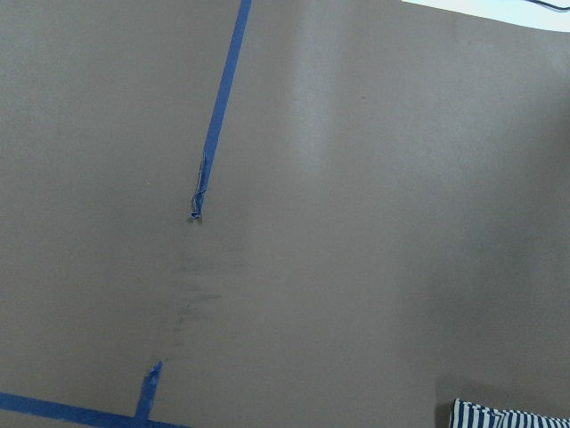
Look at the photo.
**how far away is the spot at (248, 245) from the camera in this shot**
32.1 cm

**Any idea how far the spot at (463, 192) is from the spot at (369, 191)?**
8.0 cm

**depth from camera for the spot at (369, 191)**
34.1 cm

